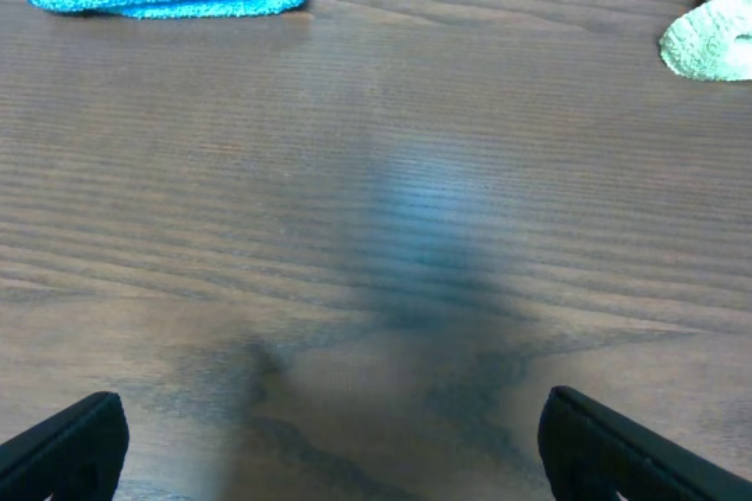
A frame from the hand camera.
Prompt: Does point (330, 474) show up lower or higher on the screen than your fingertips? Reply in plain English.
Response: Point (330, 474) is lower in the photo.

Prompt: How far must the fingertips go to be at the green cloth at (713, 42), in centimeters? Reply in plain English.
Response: The straight-line distance between the gripper tips and the green cloth at (713, 42) is 29.1 centimeters.

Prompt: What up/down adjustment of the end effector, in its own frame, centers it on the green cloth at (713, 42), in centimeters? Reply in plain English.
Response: The gripper's vertical error to the green cloth at (713, 42), expressed in its own frame, is 6.7 centimeters up.

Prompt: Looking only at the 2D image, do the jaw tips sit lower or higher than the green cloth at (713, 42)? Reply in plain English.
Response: In the 2D image, the jaw tips appear lower than the green cloth at (713, 42).

